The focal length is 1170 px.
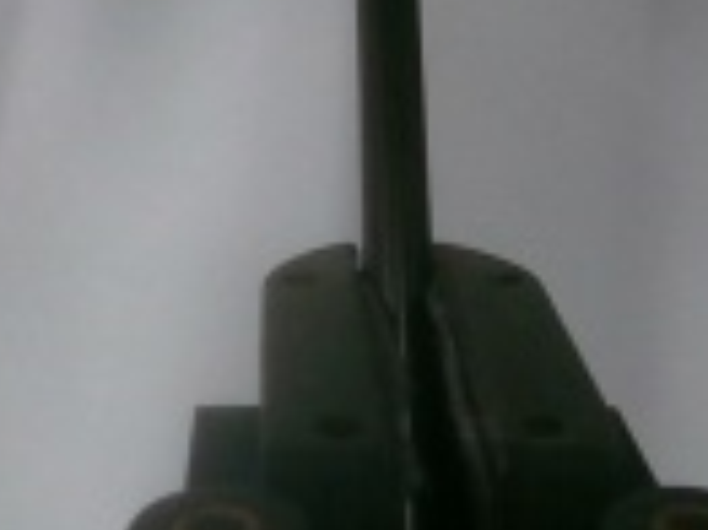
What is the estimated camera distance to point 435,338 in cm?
9.8

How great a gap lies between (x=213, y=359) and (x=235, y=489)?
0.091 metres

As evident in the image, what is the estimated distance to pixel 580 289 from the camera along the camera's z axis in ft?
0.606

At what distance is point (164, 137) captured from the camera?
174mm

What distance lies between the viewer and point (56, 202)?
6.57 inches

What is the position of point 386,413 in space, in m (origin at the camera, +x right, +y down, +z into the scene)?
(0.002, 0.010, 0.083)

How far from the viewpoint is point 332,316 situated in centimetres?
9.8

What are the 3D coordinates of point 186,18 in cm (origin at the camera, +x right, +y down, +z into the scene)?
(-2.6, -3.8, 18.1)

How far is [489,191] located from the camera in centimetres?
18.6

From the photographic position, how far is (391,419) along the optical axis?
0.081 meters

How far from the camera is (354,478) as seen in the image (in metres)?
0.078

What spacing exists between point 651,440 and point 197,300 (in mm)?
72

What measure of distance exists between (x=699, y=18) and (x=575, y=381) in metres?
0.137

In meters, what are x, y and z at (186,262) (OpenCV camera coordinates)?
(-0.025, 0.000, 0.169)

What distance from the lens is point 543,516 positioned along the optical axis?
0.076 metres

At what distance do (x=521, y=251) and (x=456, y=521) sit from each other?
0.343 feet
